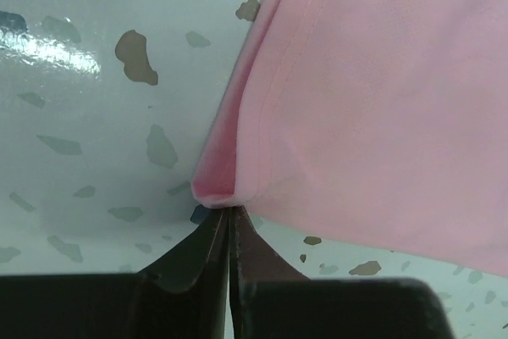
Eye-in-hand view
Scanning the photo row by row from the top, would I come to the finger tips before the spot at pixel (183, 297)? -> Yes
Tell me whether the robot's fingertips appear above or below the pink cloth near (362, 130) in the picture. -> Below
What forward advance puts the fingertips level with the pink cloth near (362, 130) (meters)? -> 0.025 meters
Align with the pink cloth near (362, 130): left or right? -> Right
